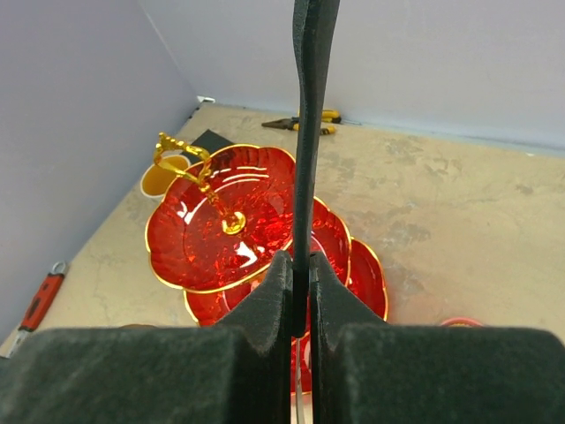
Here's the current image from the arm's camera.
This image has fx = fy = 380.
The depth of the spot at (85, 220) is 800 mm.
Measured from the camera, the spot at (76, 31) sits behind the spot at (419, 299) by 227 mm.
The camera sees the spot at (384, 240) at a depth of 552 mm.
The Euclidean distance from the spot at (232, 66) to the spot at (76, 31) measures 285 mm.
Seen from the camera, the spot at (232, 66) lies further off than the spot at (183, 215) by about 432 mm.
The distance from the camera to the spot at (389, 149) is 649 mm.
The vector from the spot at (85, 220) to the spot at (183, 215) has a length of 519 mm.
